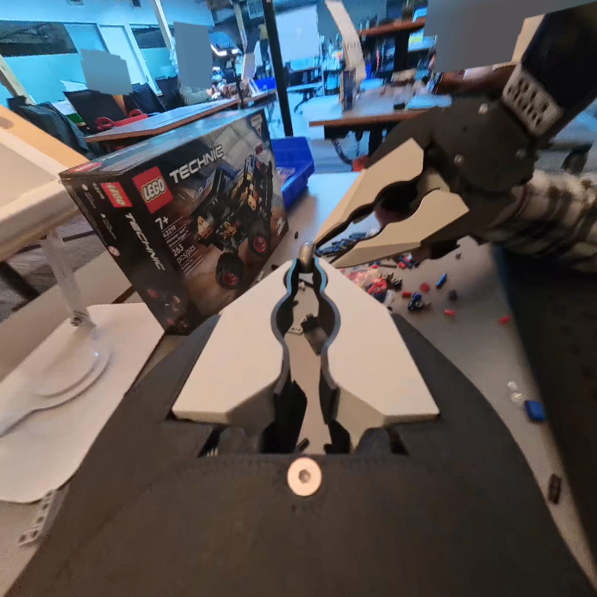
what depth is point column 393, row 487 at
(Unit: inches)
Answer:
1.9 in
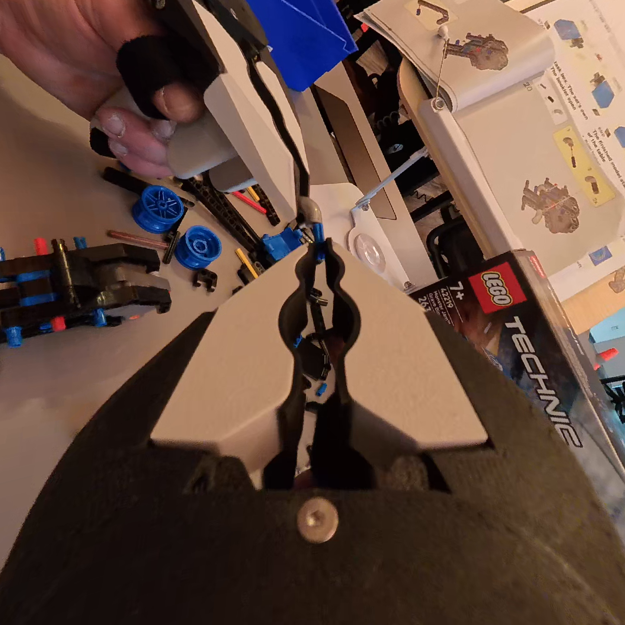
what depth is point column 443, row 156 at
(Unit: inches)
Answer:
12.9 in
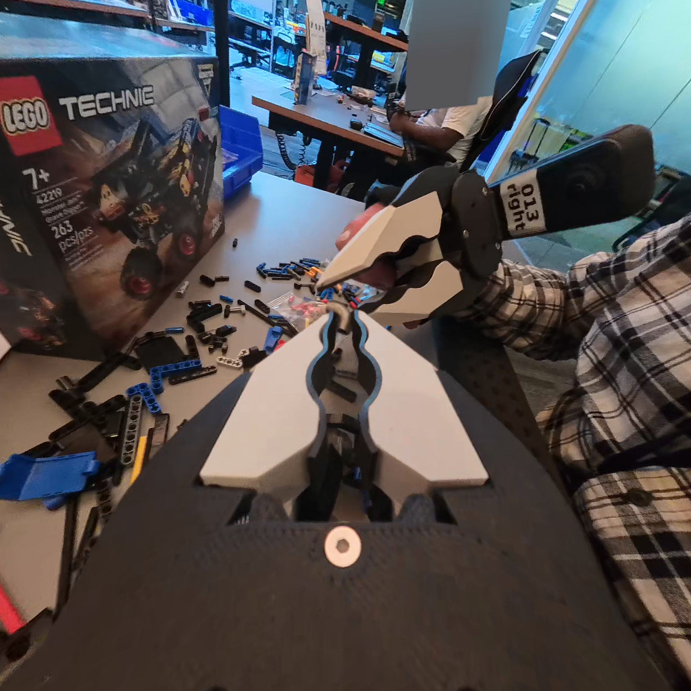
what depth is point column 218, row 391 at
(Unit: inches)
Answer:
10.1 in
